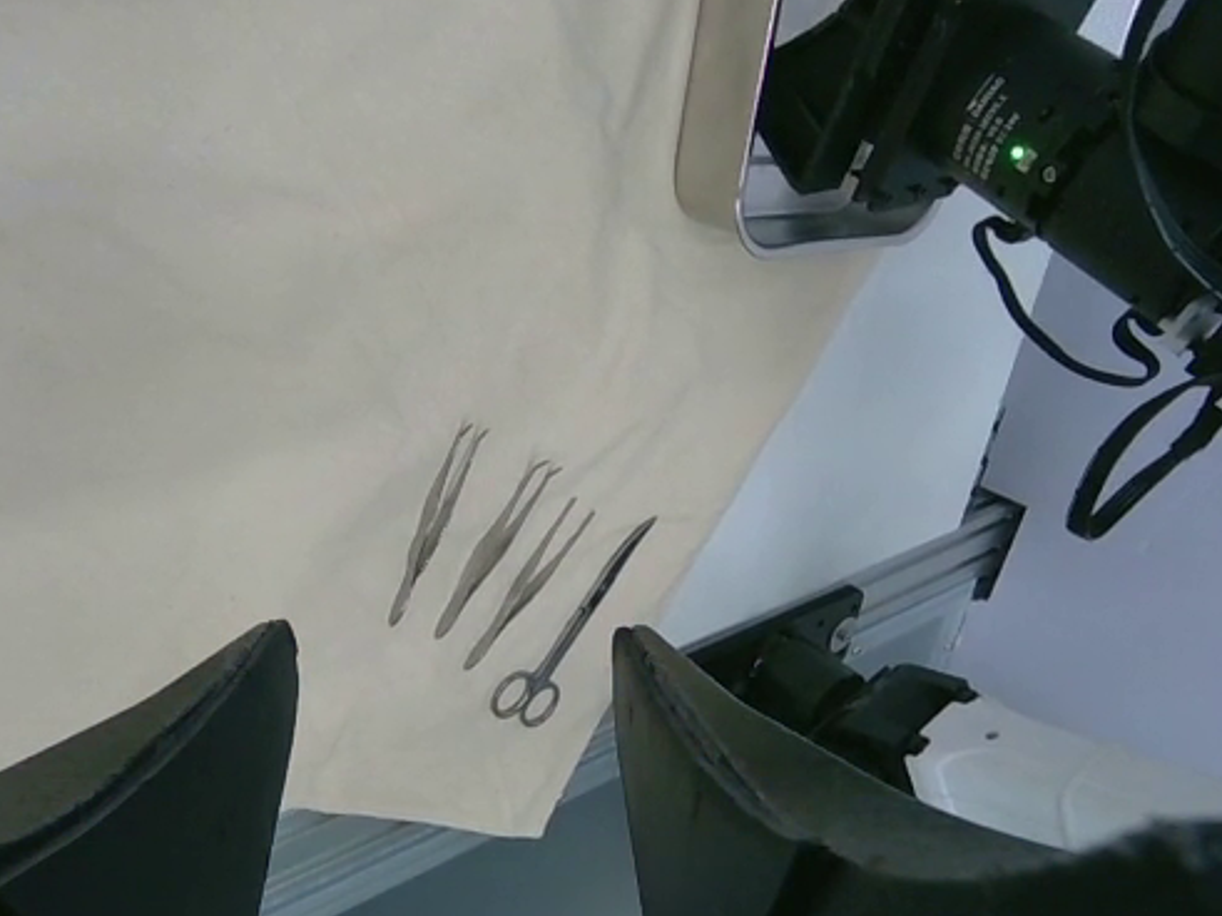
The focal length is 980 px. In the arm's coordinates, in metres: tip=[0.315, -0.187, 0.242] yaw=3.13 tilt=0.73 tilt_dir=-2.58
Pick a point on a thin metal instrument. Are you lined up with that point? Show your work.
Thin metal instrument: pixel (454, 474)
Where the gripper would land if it went straight down: (62, 300)
Error right in the picture ≈ 0.147 m
Error up in the picture ≈ -0.105 m
Picture right, in the arm's axes = (cos(yaw), sin(yaw)) = (cos(3.13), sin(3.13)) = (-1.000, 0.012)
Picture up, in the arm's axes = (-sin(yaw), cos(yaw)) = (-0.012, -1.000)
Move = error right × picture right + error up × picture up = 0.147 × (-1.000, 0.012) + (-0.105) × (-0.012, -1.000) = (-0.146, 0.107) m
New position = tip + move = (0.315, -0.187) + (-0.146, 0.107) = (0.169, -0.080) m
Length of the move = √((-0.146)² + 0.107²) = 0.181 m
Lined up (within 0.02 m)? 0.181 ≥ 0.02, so no
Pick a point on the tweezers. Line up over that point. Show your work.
Tweezers: pixel (499, 541)
Where the gripper would land if it went straight down: (62, 300)
Error right in the picture ≈ 0.174 m
Error up in the picture ≈ -0.149 m
Picture right, in the arm's axes = (cos(yaw), sin(yaw)) = (cos(3.13), sin(3.13)) = (-1.000, 0.012)
Picture up, in the arm's axes = (-sin(yaw), cos(yaw)) = (-0.012, -1.000)
Move = error right × picture right + error up × picture up = 0.174 × (-1.000, 0.012) + (-0.149) × (-0.012, -1.000) = (-0.172, 0.151) m
New position = tip + move = (0.315, -0.187) + (-0.172, 0.151) = (0.143, -0.036) m
Length of the move = √((-0.172)² + 0.151²) = 0.229 m
Lined up already (within 0.02 m)? 0.229 ≥ 0.02, so no
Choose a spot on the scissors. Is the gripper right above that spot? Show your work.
Scissors: pixel (526, 698)
Where the gripper would land if it went straight down: (62, 300)
Error right in the picture ≈ 0.195 m
Error up in the picture ≈ -0.258 m
Picture right, in the arm's axes = (cos(yaw), sin(yaw)) = (cos(3.13), sin(3.13)) = (-1.000, 0.012)
Picture up, in the arm's axes = (-sin(yaw), cos(yaw)) = (-0.012, -1.000)
Move = error right × picture right + error up × picture up = 0.195 × (-1.000, 0.012) + (-0.258) × (-0.012, -1.000) = (-0.192, 0.260) m
New position = tip + move = (0.315, -0.187) + (-0.192, 0.260) = (0.123, 0.073) m
Length of the move = √((-0.192)² + 0.260²) = 0.323 m
Lined up (within 0.02 m)? 0.323 ≥ 0.02, so no
